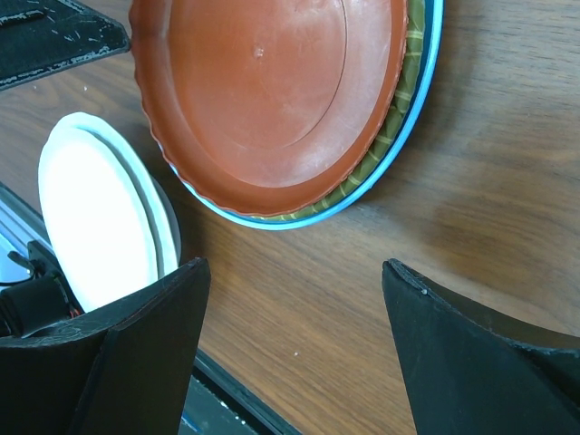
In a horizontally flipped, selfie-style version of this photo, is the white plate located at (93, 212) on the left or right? right
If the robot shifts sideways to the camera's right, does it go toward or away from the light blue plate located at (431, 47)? toward
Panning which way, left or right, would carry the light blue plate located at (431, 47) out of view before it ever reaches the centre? left
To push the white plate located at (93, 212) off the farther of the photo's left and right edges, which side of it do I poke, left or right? left
